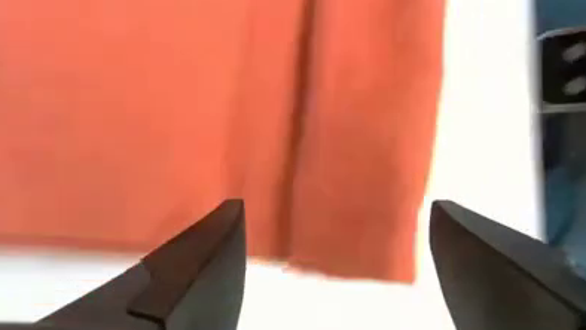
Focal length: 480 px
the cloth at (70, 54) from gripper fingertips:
8.6cm
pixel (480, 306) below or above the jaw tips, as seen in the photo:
below
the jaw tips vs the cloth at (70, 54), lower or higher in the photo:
lower
